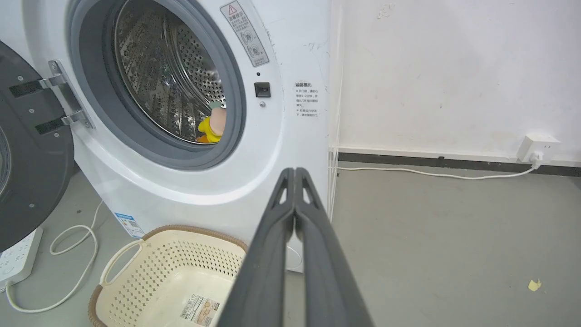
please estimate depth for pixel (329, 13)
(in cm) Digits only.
23.8
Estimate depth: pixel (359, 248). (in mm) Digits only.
621
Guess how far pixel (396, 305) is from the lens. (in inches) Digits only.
19.5
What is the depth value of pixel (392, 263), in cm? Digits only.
57.8
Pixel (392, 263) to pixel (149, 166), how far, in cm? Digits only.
64.9
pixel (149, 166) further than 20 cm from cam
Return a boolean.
true
